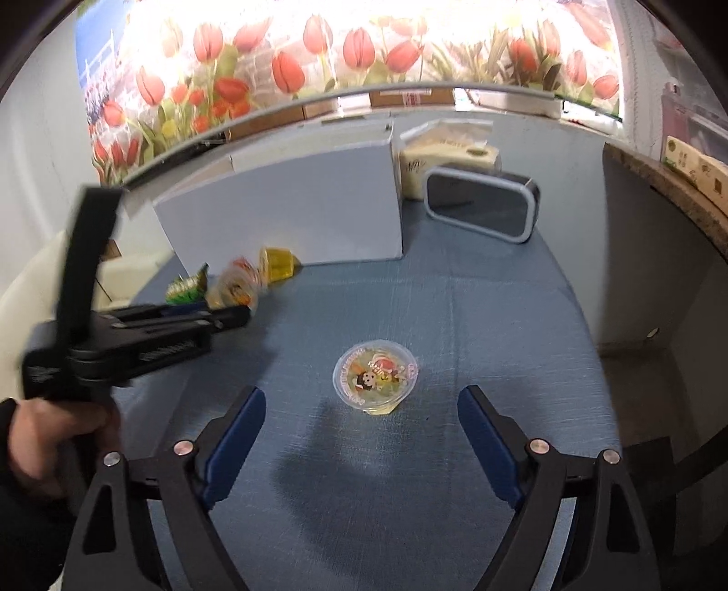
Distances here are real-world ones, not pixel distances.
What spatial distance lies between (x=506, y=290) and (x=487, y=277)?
2.3 centimetres

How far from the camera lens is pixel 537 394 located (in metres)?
0.153

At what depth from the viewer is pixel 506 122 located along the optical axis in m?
0.387

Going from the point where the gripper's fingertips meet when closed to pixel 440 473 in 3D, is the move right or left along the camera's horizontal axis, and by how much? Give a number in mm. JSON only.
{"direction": "right", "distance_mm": 44}

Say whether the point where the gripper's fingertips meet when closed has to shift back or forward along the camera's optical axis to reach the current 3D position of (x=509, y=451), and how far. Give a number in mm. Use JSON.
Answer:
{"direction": "back", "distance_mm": 61}

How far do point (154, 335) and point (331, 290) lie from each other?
0.168 meters

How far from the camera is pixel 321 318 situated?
0.238 meters

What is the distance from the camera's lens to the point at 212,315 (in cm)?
18.1

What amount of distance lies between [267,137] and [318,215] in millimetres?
425

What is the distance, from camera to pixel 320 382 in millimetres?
191

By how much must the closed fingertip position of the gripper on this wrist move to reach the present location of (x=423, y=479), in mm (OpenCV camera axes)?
(35, 55, 4)

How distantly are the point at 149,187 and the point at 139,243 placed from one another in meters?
0.276

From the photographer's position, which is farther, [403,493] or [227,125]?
[227,125]

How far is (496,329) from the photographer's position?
19.6 centimetres

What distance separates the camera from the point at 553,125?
1.167 feet

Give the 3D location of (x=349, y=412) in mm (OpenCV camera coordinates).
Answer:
(-6, 62, 172)

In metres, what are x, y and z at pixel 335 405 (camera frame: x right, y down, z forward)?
(-0.016, 0.060, 0.176)

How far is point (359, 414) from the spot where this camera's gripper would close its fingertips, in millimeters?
48

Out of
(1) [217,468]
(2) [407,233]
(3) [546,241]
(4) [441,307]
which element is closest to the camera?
(1) [217,468]

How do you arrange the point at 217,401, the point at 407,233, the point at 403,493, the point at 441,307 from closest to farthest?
the point at 403,493 → the point at 217,401 → the point at 441,307 → the point at 407,233

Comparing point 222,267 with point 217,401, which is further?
point 222,267

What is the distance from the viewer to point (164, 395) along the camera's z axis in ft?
0.651

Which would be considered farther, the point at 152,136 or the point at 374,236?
the point at 152,136

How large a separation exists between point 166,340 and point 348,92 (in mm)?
532

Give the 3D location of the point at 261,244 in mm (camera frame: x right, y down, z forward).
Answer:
(-106, -76, 286)

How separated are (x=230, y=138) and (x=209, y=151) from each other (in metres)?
0.062

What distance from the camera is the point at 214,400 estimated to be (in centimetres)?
19.0
